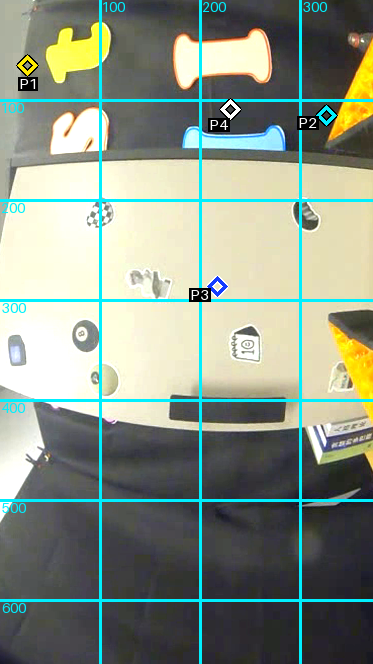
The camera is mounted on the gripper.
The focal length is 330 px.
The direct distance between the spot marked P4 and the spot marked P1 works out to 81.3 cm.
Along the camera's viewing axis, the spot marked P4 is 69.2 cm out.
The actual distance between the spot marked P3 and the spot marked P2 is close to 70.8 cm.
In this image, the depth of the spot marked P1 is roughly 70.7 cm.
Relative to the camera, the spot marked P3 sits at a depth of 31.9 cm.
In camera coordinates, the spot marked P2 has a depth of 64.7 cm.
